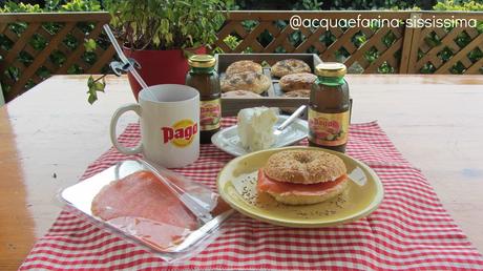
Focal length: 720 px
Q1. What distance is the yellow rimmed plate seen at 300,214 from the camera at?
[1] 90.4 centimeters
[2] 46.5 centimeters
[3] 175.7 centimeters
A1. 1

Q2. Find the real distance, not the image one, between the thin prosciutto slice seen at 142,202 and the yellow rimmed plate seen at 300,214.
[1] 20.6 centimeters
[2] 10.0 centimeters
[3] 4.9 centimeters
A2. 1

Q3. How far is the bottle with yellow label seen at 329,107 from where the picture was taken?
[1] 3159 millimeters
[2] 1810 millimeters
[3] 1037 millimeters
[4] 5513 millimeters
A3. 3

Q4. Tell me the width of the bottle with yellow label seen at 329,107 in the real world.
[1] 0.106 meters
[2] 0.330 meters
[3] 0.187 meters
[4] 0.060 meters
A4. 4

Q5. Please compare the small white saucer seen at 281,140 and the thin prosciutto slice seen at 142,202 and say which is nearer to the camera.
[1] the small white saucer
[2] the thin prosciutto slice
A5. 2

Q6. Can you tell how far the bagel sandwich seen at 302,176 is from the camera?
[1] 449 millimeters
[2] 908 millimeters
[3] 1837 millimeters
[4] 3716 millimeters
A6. 2

